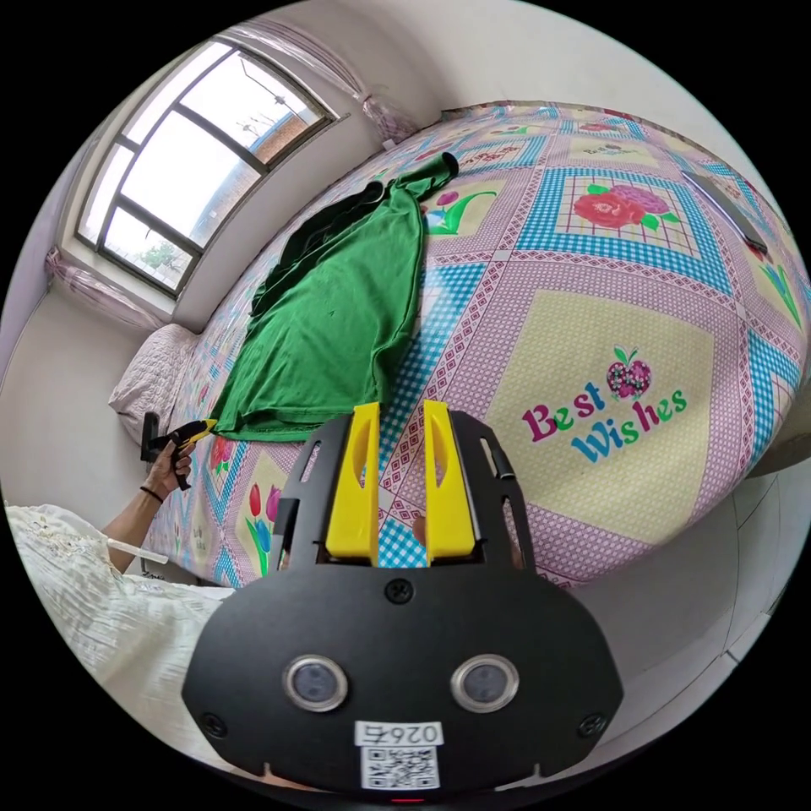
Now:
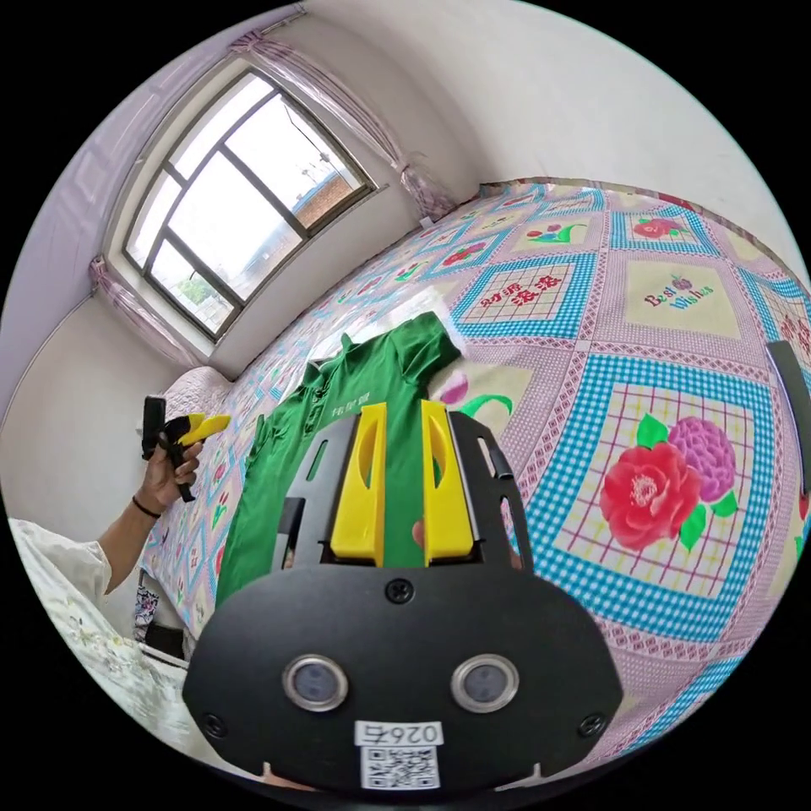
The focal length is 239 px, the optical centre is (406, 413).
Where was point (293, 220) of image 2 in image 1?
[251, 158]
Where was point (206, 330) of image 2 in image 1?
[165, 288]
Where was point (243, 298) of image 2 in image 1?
[201, 245]
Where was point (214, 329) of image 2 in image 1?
[174, 285]
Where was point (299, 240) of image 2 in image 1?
[257, 176]
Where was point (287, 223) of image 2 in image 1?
[245, 162]
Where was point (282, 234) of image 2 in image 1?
[239, 173]
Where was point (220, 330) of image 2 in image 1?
[180, 284]
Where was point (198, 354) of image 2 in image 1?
[160, 314]
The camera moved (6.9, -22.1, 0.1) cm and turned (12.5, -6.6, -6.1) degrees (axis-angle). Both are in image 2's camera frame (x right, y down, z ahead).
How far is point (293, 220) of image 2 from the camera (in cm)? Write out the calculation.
In image 1: (251, 158)
Lens distortion: too large to triangulate
Estimated depth ≈ 142.2 cm
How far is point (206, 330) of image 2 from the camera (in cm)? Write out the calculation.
In image 1: (165, 288)
Lens distortion: too large to triangulate
Estimated depth ≈ 202.7 cm
